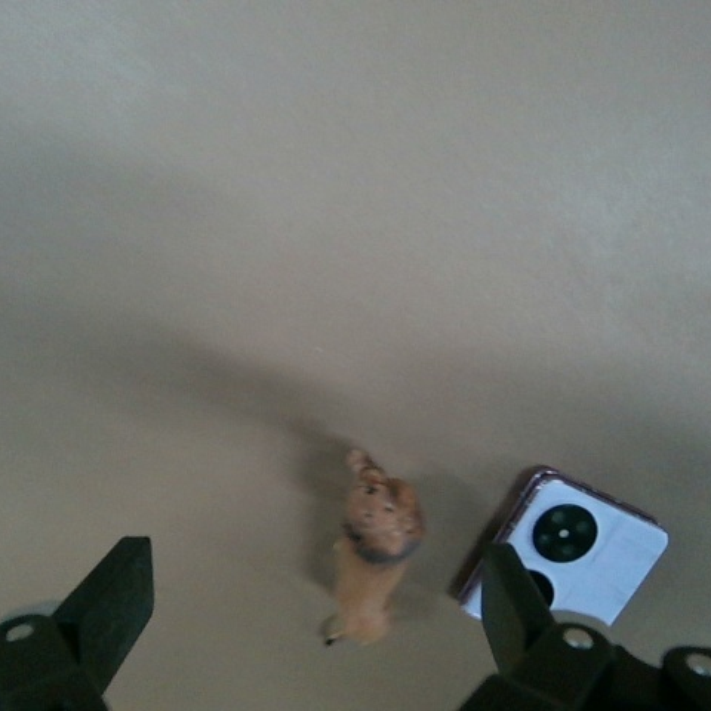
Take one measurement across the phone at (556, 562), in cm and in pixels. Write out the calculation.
Physical size ≈ 7.7 cm
Opposite edges: (491, 525), (626, 603)
Size in the image = √((626 − 491)² + (603 − 525)²) = 156 px
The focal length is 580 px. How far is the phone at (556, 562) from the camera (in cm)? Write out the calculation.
Depth = focal length × physical size ÷ size in the image = 580 × 7.7 ÷ 156 = 28.6 cm
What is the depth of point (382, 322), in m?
0.266
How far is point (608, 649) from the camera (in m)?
0.103
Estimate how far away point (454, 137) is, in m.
0.246
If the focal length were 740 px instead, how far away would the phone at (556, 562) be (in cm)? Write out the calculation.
Depth = focal length × physical size ÷ size in the image = 740 × 7.7 ÷ 156 = 36.5 cm
